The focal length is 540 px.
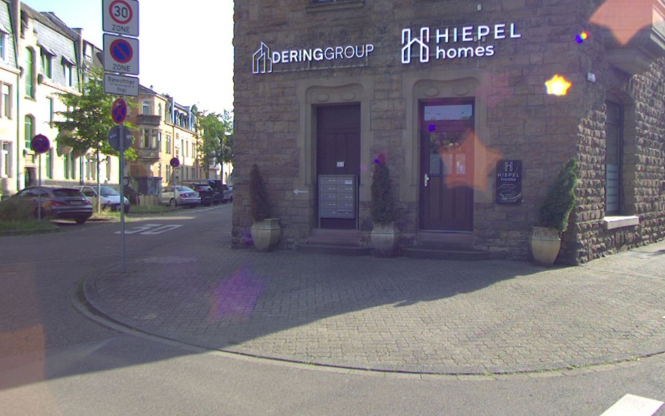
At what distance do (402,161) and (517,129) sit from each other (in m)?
2.21

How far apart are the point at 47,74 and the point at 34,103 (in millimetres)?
3265

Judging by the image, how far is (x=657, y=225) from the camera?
45.6ft

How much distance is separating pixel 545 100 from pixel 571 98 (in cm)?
43

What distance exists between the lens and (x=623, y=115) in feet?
42.0

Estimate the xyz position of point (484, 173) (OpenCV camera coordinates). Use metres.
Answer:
(2.89, -0.63, 10.35)

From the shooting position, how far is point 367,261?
986cm

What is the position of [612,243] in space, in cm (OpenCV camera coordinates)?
(573, 70, 1127)

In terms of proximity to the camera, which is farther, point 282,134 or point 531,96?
point 282,134

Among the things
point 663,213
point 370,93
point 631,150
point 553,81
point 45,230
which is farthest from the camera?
point 45,230

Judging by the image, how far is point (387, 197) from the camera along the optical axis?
10388 mm

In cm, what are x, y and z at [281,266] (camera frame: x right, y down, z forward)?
(-88, 97, 932)

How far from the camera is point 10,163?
34.1m

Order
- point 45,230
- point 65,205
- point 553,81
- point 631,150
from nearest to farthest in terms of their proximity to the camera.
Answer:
point 553,81, point 631,150, point 45,230, point 65,205

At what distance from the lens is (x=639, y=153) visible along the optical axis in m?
12.7

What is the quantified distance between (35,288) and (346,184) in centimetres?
608

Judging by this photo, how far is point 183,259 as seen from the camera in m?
10.3

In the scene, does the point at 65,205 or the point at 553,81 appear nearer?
the point at 553,81

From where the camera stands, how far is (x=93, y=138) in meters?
23.0

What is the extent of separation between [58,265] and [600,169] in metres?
10.7

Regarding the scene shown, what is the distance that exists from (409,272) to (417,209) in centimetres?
230

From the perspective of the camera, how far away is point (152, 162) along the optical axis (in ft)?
203

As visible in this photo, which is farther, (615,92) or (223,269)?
(615,92)
